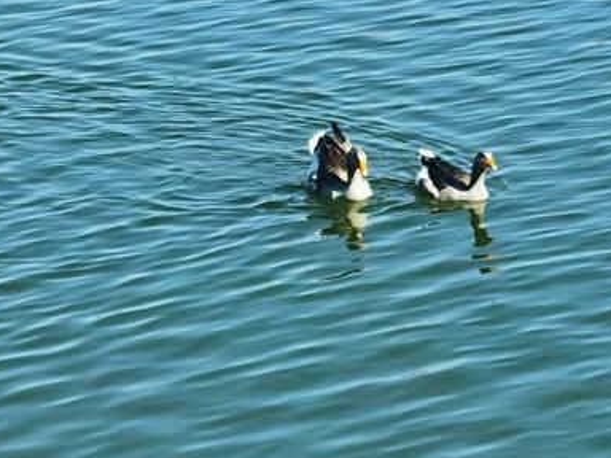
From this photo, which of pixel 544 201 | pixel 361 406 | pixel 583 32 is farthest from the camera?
pixel 583 32

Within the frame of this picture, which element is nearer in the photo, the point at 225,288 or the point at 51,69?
the point at 225,288

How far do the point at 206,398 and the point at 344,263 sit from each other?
4.29 metres

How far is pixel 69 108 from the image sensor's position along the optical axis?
110 ft

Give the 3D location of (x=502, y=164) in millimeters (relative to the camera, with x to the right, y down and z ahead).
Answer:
(2379, -782, 31548)

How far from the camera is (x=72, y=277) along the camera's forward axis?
92.9 ft

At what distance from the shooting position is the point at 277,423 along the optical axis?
24708 millimetres

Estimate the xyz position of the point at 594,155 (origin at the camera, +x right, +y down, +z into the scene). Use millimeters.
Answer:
(3507, -900, 31672)

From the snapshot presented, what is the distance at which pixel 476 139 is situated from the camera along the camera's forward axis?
3250 centimetres

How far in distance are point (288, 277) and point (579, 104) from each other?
20.8 feet

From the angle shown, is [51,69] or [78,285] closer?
[78,285]

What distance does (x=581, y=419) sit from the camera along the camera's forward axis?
80.5 feet

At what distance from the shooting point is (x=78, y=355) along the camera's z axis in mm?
26315

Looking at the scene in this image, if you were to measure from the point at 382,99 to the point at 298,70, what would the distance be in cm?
150

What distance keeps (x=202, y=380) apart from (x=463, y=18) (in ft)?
40.5

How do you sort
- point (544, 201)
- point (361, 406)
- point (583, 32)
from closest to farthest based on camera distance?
point (361, 406) < point (544, 201) < point (583, 32)

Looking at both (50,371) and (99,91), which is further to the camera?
(99,91)

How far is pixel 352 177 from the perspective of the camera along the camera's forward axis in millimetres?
30278

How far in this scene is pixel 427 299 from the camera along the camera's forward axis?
2799 cm

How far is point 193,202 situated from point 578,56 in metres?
7.03

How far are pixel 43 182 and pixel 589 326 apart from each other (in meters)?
7.65

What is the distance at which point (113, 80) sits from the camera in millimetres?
34577

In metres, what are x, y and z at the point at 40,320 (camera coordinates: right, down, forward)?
(-2.78, 0.96, 27.24)
